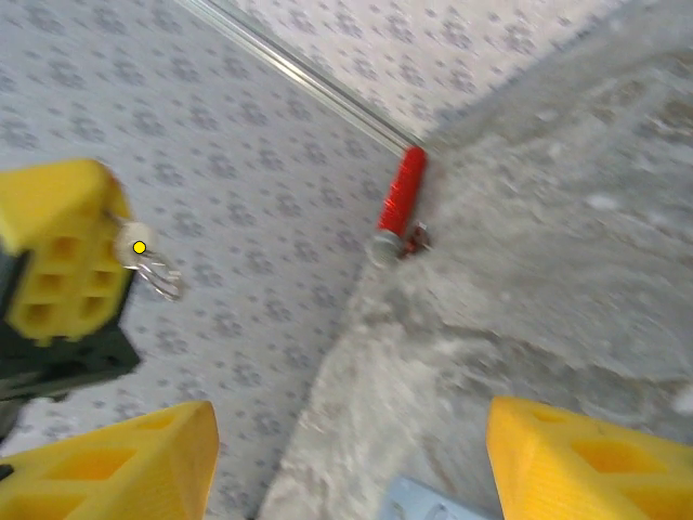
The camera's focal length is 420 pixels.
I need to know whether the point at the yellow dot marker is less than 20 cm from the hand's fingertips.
yes
